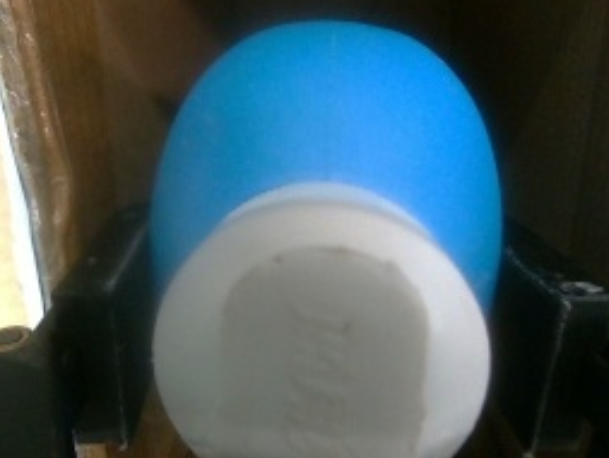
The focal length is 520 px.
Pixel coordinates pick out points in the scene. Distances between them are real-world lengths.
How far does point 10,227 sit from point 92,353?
0.835ft

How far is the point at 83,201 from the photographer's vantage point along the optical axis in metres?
0.080

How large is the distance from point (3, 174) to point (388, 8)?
0.216 metres

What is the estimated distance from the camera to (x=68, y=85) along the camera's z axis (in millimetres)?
88

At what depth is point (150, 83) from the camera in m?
0.126

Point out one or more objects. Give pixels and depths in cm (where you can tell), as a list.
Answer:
- white cap [316,372]: 6.1 cm
- blue bottle [328,136]

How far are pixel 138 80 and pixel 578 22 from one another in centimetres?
9.4

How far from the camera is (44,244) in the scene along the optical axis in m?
0.077

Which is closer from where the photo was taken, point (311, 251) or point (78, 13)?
point (311, 251)

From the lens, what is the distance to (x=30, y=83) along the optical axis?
0.079 metres

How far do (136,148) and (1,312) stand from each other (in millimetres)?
245

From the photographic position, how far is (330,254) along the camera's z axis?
0.185 ft

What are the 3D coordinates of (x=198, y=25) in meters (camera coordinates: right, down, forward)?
(-0.035, -0.066, 0.166)

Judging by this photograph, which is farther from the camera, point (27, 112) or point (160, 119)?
point (160, 119)

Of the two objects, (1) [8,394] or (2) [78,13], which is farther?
(2) [78,13]

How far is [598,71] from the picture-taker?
0.332 ft

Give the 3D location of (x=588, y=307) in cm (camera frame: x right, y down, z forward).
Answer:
(3.7, 1.0, 7.2)

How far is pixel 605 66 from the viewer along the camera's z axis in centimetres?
9.9
